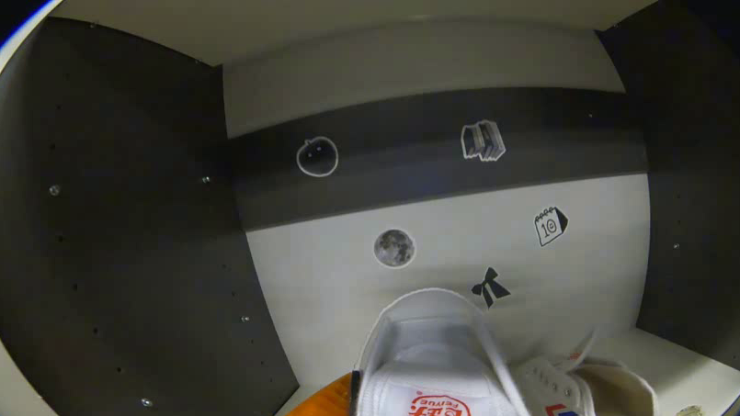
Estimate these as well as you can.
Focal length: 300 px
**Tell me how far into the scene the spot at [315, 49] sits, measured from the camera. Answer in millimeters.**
283 mm.

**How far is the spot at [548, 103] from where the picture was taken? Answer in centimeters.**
25.2 cm.

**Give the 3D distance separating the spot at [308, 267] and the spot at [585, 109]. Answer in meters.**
0.367 m.

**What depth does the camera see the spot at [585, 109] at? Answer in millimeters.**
245 mm.

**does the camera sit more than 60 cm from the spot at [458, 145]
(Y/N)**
N.

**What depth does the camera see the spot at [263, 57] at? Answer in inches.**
11.5 in.

